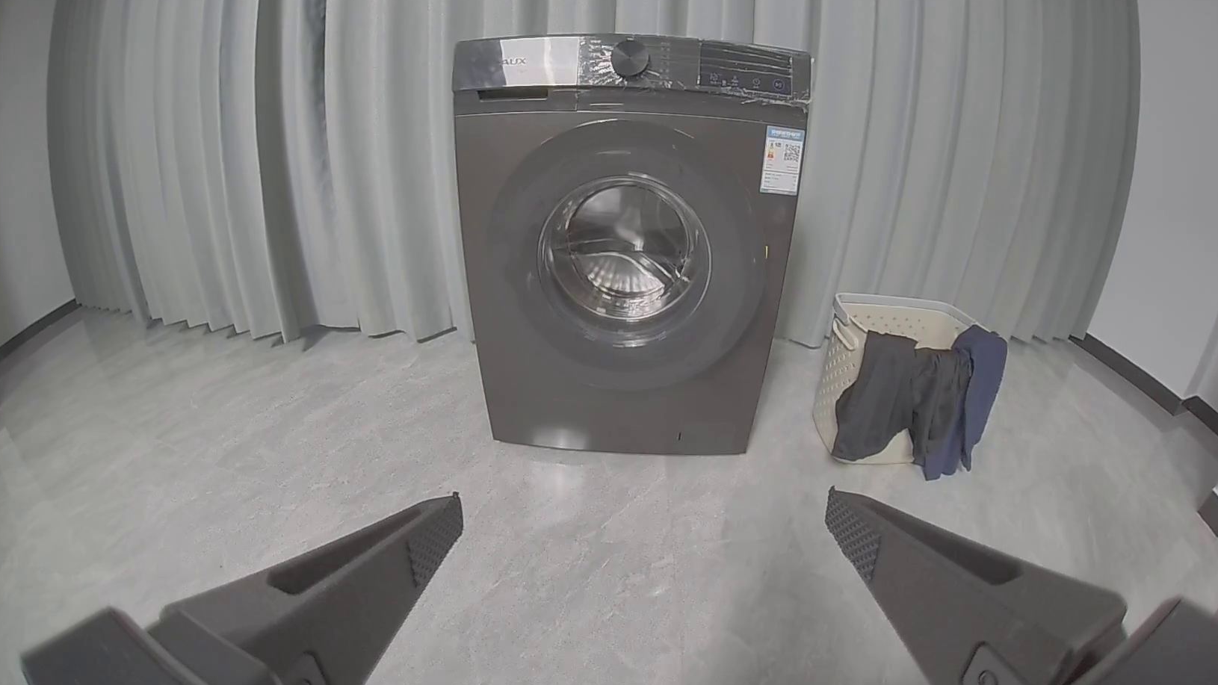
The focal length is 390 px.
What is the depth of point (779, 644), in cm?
46.7
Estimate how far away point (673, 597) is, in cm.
55.2
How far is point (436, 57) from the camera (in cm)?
94.2
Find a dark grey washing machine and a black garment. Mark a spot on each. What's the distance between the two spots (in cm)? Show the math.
Dark grey washing machine: pixel (622, 243), depth ≈ 65.8 cm
Black garment: pixel (900, 396), depth ≈ 67.5 cm
Offset across the image ≈ 62.1 cm
Depth offset = 67.5 − 65.8 = 1.7 cm
Total distance = √(offset across the image² + depth offset²) = √(62.1² + 1.7²) = 62.1 cm
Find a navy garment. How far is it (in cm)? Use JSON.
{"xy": [972, 391], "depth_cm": 66.1}
